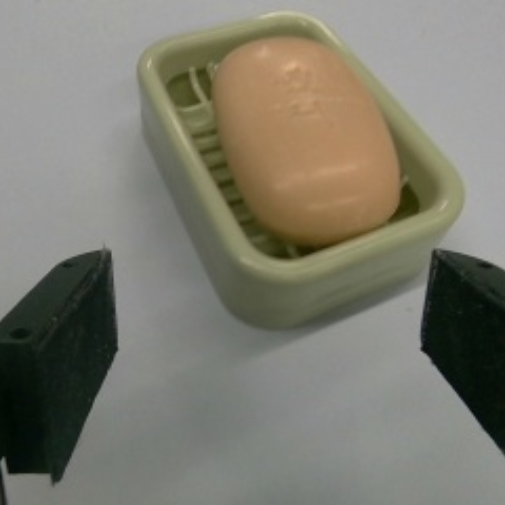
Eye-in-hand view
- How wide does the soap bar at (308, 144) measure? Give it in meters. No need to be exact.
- 0.06m
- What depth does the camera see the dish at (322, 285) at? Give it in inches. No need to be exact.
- 6in
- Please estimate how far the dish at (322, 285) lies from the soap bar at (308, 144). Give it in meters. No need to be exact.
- 0.05m
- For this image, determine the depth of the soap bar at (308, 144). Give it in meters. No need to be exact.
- 0.15m
